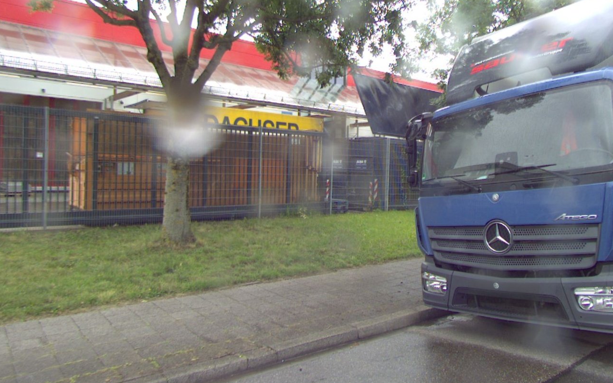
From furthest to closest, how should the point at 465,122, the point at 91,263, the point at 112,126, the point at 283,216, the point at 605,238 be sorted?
the point at 283,216 > the point at 112,126 > the point at 91,263 > the point at 465,122 > the point at 605,238

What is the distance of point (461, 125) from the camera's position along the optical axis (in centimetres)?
586

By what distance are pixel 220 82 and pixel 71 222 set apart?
18589 millimetres

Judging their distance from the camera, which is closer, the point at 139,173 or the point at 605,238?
the point at 605,238

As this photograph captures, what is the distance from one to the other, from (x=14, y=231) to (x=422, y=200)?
7880 mm

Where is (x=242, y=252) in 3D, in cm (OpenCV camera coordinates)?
(-113, 103, 846)

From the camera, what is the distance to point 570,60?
4.25 meters

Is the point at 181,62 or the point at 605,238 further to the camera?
the point at 181,62

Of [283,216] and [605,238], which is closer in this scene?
[605,238]

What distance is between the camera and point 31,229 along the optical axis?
10.1 metres

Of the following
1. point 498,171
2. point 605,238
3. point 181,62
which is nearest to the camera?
point 605,238

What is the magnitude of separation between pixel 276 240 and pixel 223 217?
3.12 metres

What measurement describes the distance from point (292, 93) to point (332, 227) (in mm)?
20597

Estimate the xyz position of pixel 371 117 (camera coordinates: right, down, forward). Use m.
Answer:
(2.32, -2.53, 16.75)

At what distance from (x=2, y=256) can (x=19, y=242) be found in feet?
3.89

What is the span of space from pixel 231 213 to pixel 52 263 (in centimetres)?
568

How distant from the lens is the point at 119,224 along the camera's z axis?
11190 millimetres

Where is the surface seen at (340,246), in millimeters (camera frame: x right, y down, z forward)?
(662, 1041, 9330)

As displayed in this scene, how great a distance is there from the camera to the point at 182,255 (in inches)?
306

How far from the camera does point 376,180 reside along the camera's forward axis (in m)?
16.5

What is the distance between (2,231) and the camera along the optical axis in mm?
9781

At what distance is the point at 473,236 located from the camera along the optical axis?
463 cm

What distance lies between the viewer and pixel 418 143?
5.61 metres
